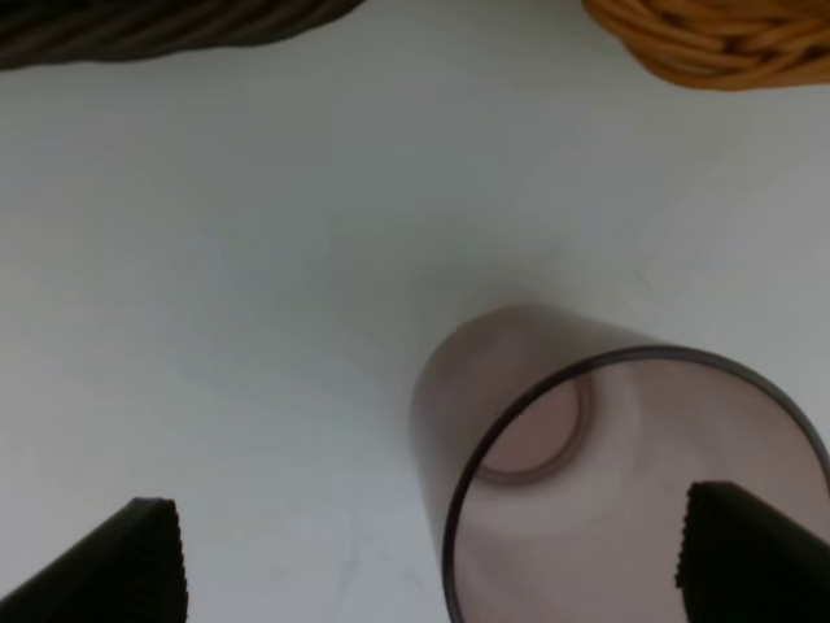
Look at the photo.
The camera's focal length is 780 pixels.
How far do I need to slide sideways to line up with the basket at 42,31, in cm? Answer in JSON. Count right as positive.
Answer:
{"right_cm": -9.3}
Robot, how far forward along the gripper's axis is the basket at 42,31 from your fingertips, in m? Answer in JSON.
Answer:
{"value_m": 0.098}
